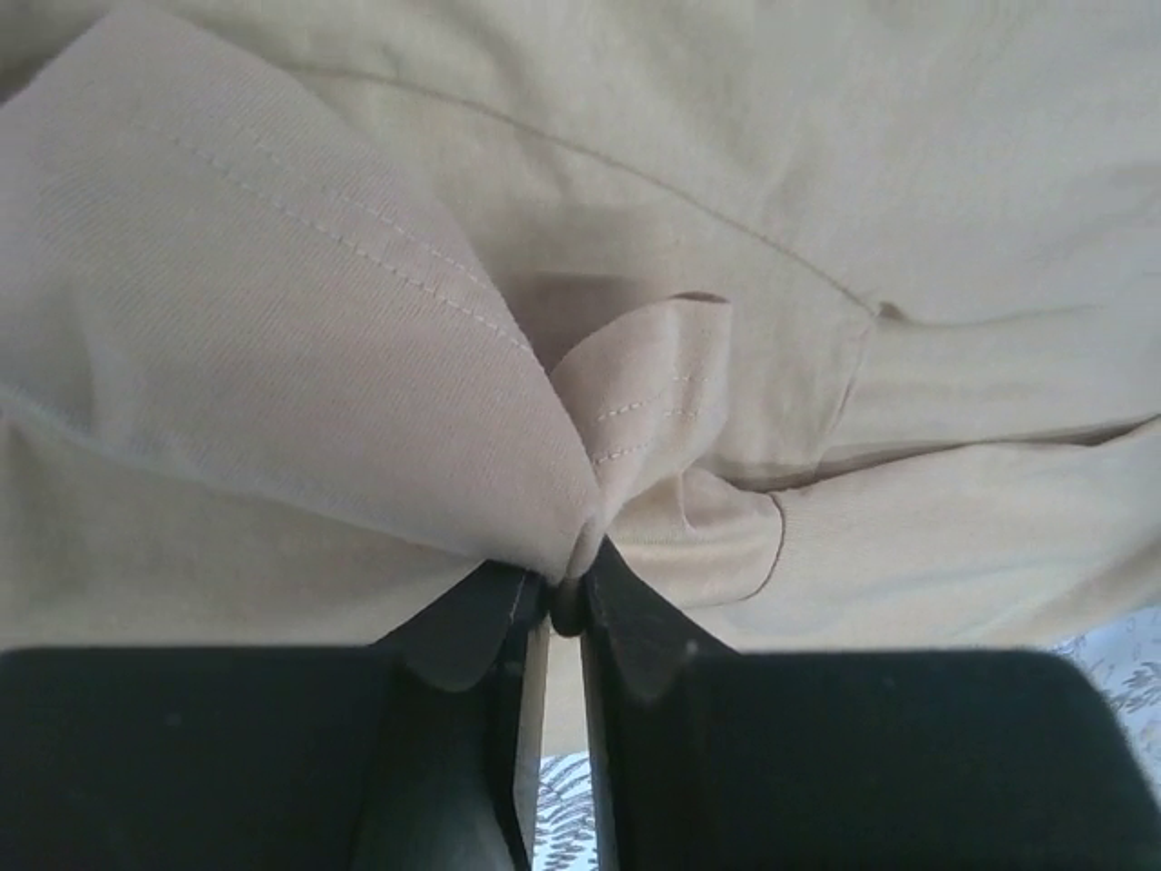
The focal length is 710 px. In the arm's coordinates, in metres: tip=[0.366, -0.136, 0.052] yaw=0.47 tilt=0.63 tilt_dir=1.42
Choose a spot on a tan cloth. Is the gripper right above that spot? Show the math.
Tan cloth: at (817, 253)
Spot straight below the gripper: (508, 467)
Error right in the image ≈ 0.087 m
Error up in the image ≈ 0.049 m
Image right, in the arm's axes = (cos(yaw), sin(yaw)) = (cos(0.47), sin(0.47)) = (0.892, 0.453)
Image up, in the arm's axes = (-sin(yaw), cos(yaw)) = (-0.453, 0.892)
Move = error right · image right + error up · image up = 0.087 · (0.892, 0.453) + 0.049 · (-0.453, 0.892) = (0.055, 0.083) m
New position = tip + move = (0.366, -0.136) + (0.055, 0.083) = (0.421, -0.053) m
Distance to move = √(0.055² + 0.083²) = 0.100 m
Lined up (within 0.02 m)? 0.100 ≥ 0.02, so no
